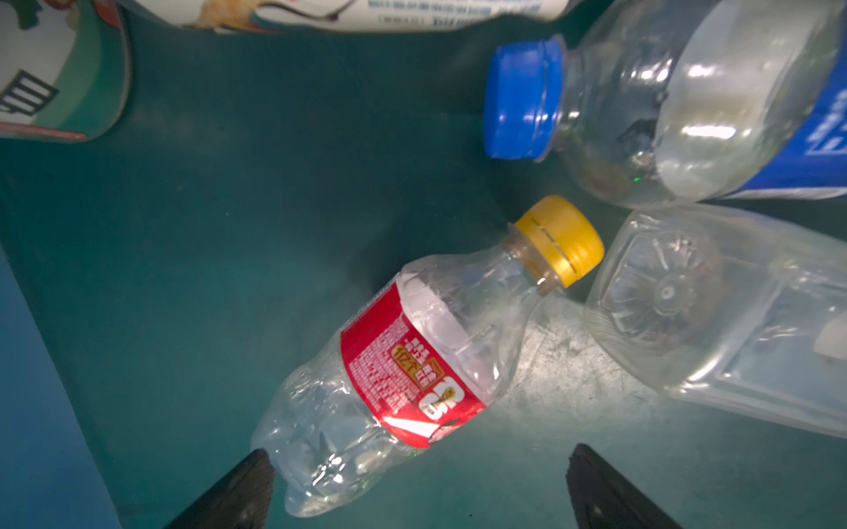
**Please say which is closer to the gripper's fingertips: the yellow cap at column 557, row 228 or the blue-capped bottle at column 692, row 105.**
The yellow cap.

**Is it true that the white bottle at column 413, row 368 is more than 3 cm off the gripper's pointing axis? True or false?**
False.

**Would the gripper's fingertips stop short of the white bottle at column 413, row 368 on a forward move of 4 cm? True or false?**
False.

